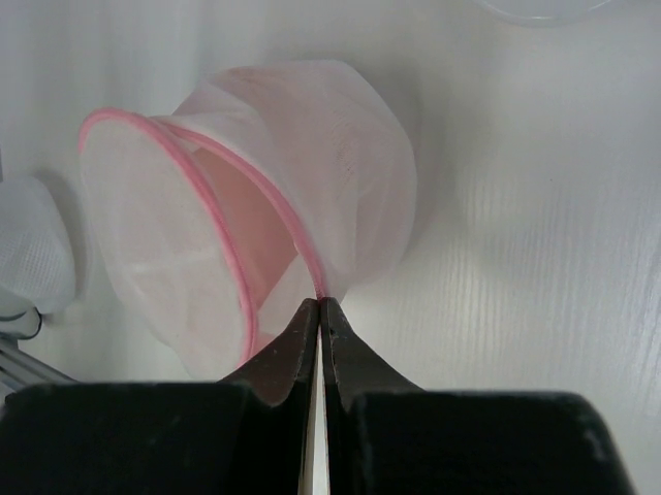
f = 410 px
Of the spot at x=427, y=90 and the spot at x=237, y=17, which has the smaller depth?
Answer:
The spot at x=427, y=90
Can you measure the spot at x=617, y=339 to the spot at x=482, y=291 in cm?
Answer:
7.4 cm
Quick one: depth of the spot at x=460, y=93 in cm?
Answer:
24.1 cm
Checking: how far is the spot at x=594, y=322 from my camera right now in cm?
Answer:
22.2 cm
Depth of the spot at x=617, y=339 from the viewer in cm?
Answer:
21.8 cm
